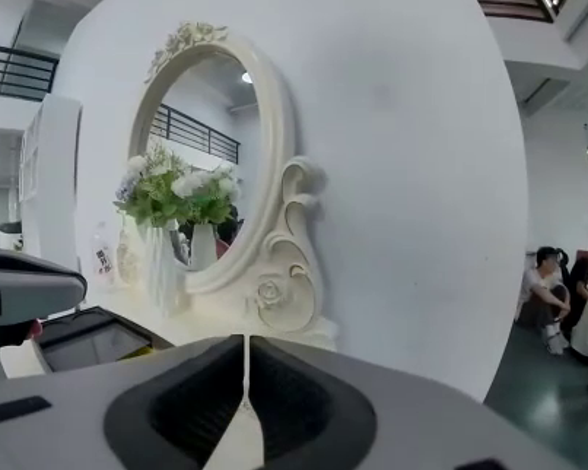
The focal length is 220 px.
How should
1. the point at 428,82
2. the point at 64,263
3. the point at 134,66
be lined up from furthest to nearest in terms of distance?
the point at 64,263
the point at 134,66
the point at 428,82

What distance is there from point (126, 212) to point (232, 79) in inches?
15.65

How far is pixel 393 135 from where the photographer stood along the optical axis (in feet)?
1.15

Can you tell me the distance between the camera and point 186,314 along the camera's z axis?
1.511ft

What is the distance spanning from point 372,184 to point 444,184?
0.12 meters

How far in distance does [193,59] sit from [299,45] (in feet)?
0.97

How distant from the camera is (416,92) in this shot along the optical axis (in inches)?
12.83

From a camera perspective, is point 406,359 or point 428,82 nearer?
point 428,82

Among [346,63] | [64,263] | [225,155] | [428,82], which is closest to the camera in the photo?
[428,82]

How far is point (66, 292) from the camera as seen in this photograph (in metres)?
0.10

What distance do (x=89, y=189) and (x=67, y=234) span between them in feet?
1.34

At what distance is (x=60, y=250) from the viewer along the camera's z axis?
0.88 meters

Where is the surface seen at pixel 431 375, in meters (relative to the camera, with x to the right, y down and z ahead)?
(0.262, 0.255, 0.349)

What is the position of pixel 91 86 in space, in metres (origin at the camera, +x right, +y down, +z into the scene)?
(-1.207, -0.939, 0.839)

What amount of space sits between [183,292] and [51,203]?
124.7 centimetres

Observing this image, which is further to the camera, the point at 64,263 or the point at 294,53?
the point at 64,263

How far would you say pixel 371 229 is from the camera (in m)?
0.38

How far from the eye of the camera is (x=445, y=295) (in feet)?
1.11

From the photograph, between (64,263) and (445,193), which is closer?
(445,193)

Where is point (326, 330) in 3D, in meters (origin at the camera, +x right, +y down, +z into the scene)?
(0.060, 0.167, 0.376)

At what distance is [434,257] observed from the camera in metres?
0.34

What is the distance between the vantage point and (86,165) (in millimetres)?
854

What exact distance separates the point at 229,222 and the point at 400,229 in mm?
363
